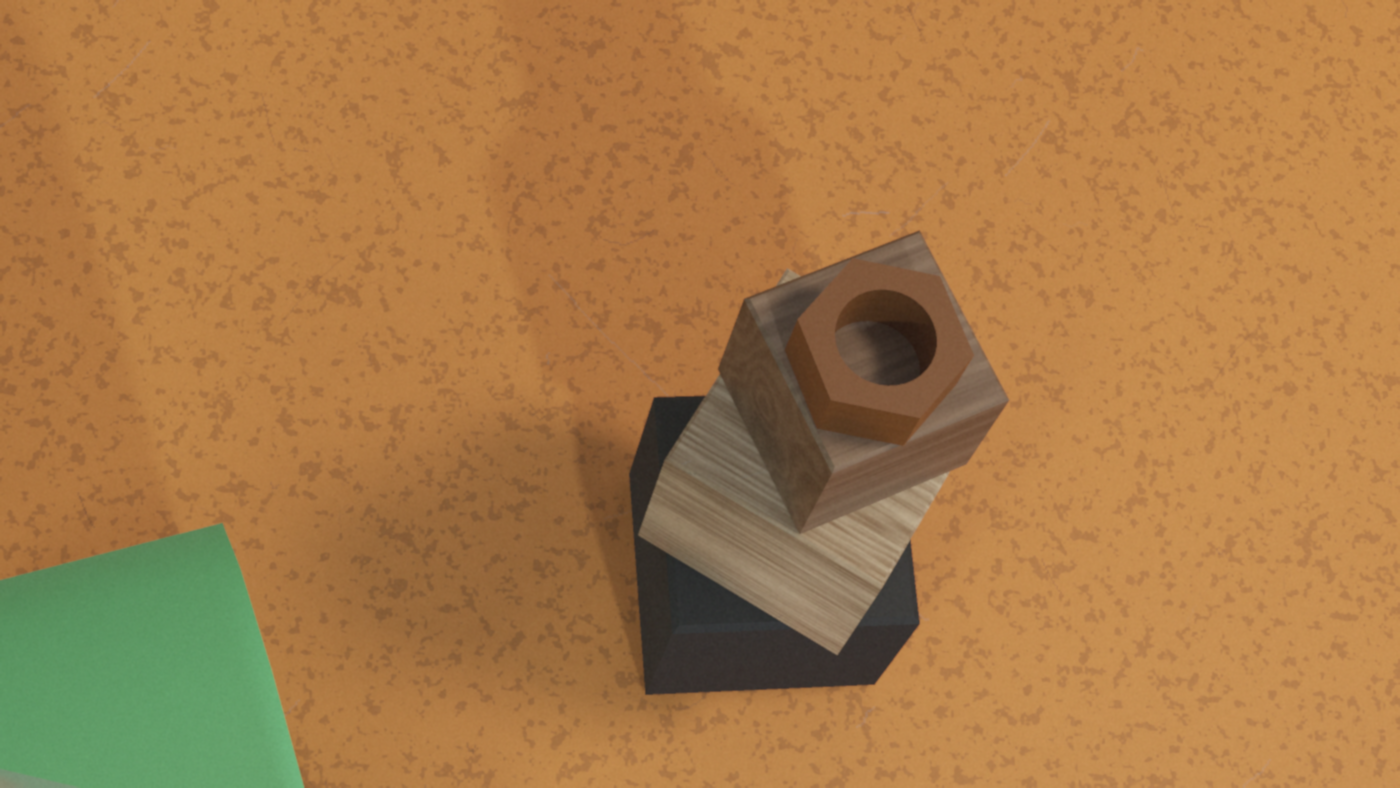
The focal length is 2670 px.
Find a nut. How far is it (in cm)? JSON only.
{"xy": [899, 310], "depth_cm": 44.5}
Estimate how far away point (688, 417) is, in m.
0.526
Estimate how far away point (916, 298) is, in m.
0.439
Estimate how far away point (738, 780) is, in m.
0.551
